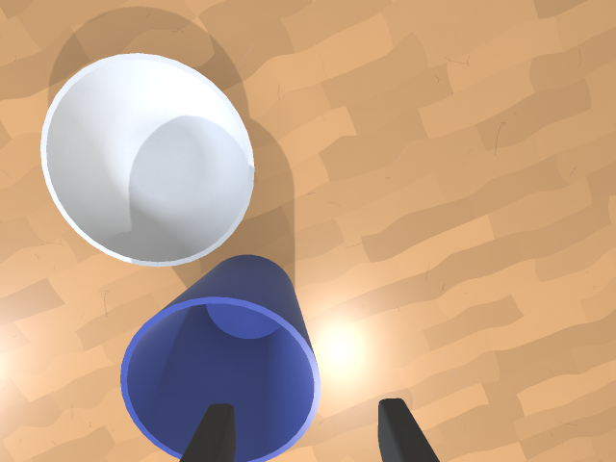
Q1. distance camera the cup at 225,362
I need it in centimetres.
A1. ~25.1 centimetres

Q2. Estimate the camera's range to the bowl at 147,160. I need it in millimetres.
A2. ~242 millimetres

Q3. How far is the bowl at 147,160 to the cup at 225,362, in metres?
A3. ~0.134 metres

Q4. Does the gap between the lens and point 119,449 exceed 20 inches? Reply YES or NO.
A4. NO

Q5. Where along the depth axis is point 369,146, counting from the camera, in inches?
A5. ~9.7 inches

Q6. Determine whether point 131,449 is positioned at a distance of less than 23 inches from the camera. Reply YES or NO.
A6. YES

